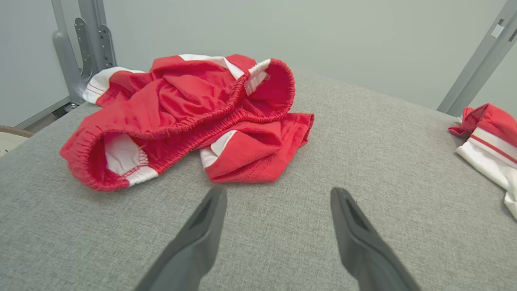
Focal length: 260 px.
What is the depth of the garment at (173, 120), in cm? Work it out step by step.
True size ≈ 17.7 cm
Edges: (79, 126), (302, 113)
Size in the image = √((302 - 79)² + (126 - 113)²) = 223 px
Depth = focal length · true size / size in the image = 260 · 17.7 / 223 = 20.6 cm
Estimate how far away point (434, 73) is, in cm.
64.6
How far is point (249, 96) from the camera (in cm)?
25.5
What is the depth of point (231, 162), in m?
0.185
